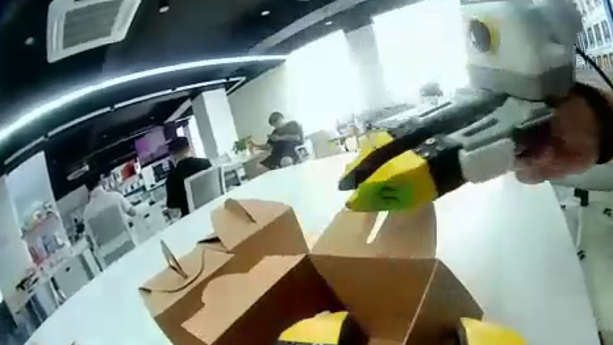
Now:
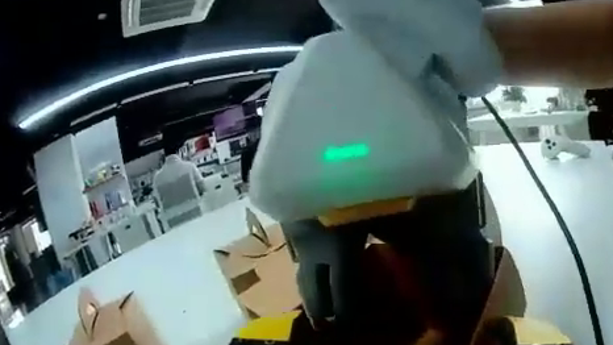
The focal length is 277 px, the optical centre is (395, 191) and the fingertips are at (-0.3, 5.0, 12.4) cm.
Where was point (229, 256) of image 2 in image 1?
[151, 293]
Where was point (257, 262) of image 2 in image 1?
[177, 296]
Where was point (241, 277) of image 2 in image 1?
[165, 313]
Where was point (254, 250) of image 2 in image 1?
[173, 284]
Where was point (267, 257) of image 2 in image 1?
[186, 289]
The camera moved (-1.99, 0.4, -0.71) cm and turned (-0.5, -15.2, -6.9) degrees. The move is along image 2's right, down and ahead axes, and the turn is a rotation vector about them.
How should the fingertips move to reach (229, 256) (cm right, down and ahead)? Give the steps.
Match in image 1: (151, 293)
Lens distortion: too large to triangulate
Estimated depth: about 21.7 cm
Right of the camera: about -15.4 cm
Down from the camera: about 5.9 cm
Offset = (right, down, depth) - fingertips = (-15.4, 5.9, 21.7) - (-0.3, 5.0, 12.4) = (-15.1, 0.9, 9.3) cm
Would the fingertips close on that exact spot? no
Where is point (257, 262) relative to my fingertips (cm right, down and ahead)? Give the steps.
Match in image 1: (177, 296)
Lens distortion: too large to triangulate
Estimated depth: about 20.0 cm
Right of the camera: about -11.3 cm
Down from the camera: about 5.8 cm
Offset = (right, down, depth) - fingertips = (-11.3, 5.8, 20.0) - (-0.3, 5.0, 12.4) = (-11.0, 0.8, 7.6) cm
Would the fingertips close on that exact spot? no
